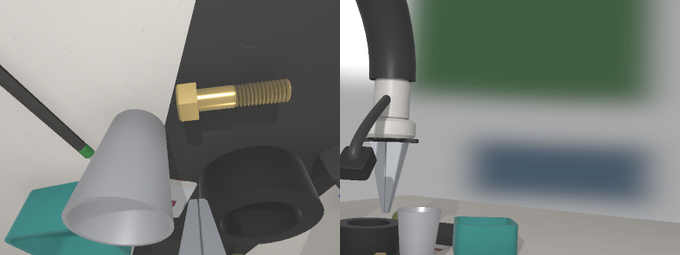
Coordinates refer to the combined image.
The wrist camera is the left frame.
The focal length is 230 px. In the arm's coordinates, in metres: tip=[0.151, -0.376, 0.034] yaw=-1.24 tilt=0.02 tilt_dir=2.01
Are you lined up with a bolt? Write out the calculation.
Bolt: at (228, 97)
Where the gripper would land: (192, 114)
Gap right in the picture ~ 0.022 m
Gap up in the picture ~ 0.030 m
Picture right, in the arm's axes = (cos(yaw), sin(yaw)) = (cos(-1.24), sin(-1.24)) = (0.325, -0.946)
Picture up, in the arm's axes = (-sin(yaw), cos(yaw)) = (0.946, 0.325)
Move = gap right * picture right + gap up * picture up = 0.022 * (0.325, -0.946) + 0.030 * (0.946, 0.325) = (0.036, -0.011) m
New position = tip + move = (0.151, -0.376) + (0.036, -0.011) = (0.187, -0.387) m
Length of the move = sqrt(0.036**2 + (-0.011)**2) = 0.038 m
Lined up (within 0.02 m)? 0.038 >= 0.02, so no
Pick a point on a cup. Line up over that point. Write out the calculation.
Cup: at (125, 177)
Where the gripper would land: (192, 114)
Gap right in the picture ~ -0.040 m
Gap up in the picture ~ 0.013 m, ignoring height (the point only appears below the landing spot because of the viewpoint)
Picture right, in the arm's axes = (cos(yaw), sin(yaw)) = (cos(-1.24), sin(-1.24)) = (0.325, -0.946)
Picture up, in the arm's axes = (-sin(yaw), cos(yaw)) = (0.946, 0.325)
Move = gap right * picture right + gap up * picture up = -0.040 * (0.325, -0.946) + 0.013 * (0.946, 0.325) = (-0.001, 0.042) m
New position = tip + move = (0.151, -0.376) + (-0.001, 0.042) = (0.150, -0.334) m
Length of the move = sqrt((-0.001)**2 + 0.042**2) = 0.042 m
Already lined up (within 0.02 m)? 0.042 >= 0.02, so no
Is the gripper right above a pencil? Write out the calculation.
Pencil: at (28, 100)
Where the gripper would land: (192, 114)
Gap right in the picture ~ -0.123 m
Gap up in the picture ~ 0.018 m
Picture right, in the arm's axes = (cos(yaw), sin(yaw)) = (cos(-1.24), sin(-1.24)) = (0.325, -0.946)
Picture up, in the arm's axes = (-sin(yaw), cos(yaw)) = (0.946, 0.325)
Move = gap right * picture right + gap up * picture up = -0.123 * (0.325, -0.946) + 0.018 * (0.946, 0.325) = (-0.023, 0.122) m
New position = tip + move = (0.151, -0.376) + (-0.023, 0.122) = (0.128, -0.254) m
Length of the move = sqrt((-0.023)**2 + 0.122**2) = 0.124 m
Lined up (within 0.02 m)? 0.124 >= 0.02, so no
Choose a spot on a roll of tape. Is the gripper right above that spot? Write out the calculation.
Roll of tape: at (260, 184)
Where the gripper would land: (192, 114)
Gap right in the picture ~ 0.054 m
Gap up in the picture ~ -0.037 m
Picture right, in the arm's axes = (cos(yaw), sin(yaw)) = (cos(-1.24), sin(-1.24)) = (0.325, -0.946)
Picture up, in the arm's axes = (-sin(yaw), cos(yaw)) = (0.946, 0.325)
Move = gap right * picture right + gap up * picture up = 0.054 * (0.325, -0.946) + (-0.037) * (0.946, 0.325) = (-0.017, -0.063) m
New position = tip + move = (0.151, -0.376) + (-0.017, -0.063) = (0.134, -0.439) m
Length of the move = sqrt((-0.017)**2 + (-0.063)**2) = 0.065 m
Lined up (within 0.02 m)? 0.065 >= 0.02, so no
